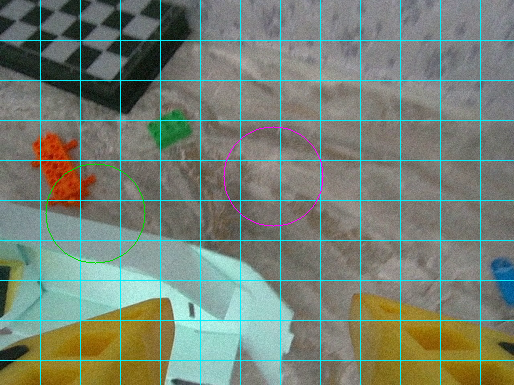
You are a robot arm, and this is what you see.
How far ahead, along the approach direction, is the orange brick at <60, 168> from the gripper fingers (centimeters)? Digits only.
27.8
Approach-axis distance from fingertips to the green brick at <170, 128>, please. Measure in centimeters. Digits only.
32.0
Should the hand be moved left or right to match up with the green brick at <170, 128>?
left
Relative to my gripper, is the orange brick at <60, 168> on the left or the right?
left
